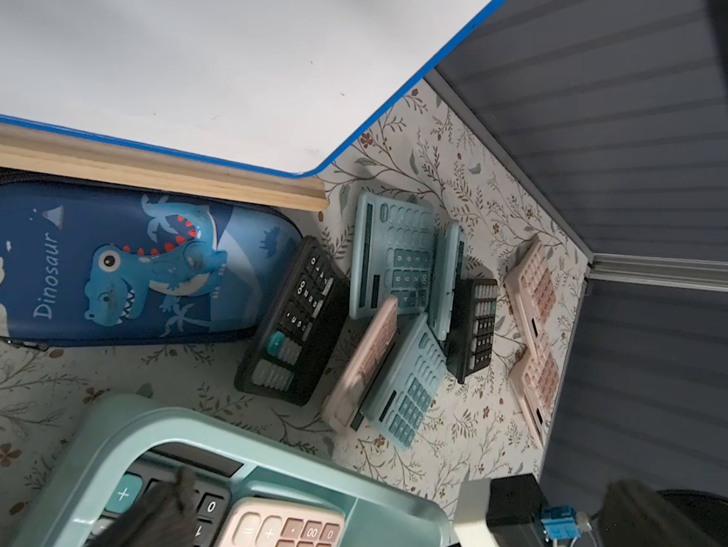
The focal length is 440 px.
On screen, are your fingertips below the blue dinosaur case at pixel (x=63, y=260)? Yes.
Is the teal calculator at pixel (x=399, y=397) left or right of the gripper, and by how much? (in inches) Estimate: 0.3 inches to the right.
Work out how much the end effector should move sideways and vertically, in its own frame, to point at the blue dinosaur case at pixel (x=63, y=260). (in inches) Shift 8.0 inches to the left and 1.4 inches down.
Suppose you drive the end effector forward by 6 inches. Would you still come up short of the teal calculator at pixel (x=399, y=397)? yes
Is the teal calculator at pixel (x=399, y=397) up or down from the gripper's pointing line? For pointing at the teal calculator at pixel (x=399, y=397), the required vertical shift in the gripper's own frame is down.
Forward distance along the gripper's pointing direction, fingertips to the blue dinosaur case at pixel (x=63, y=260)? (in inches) It's 7.0 inches.
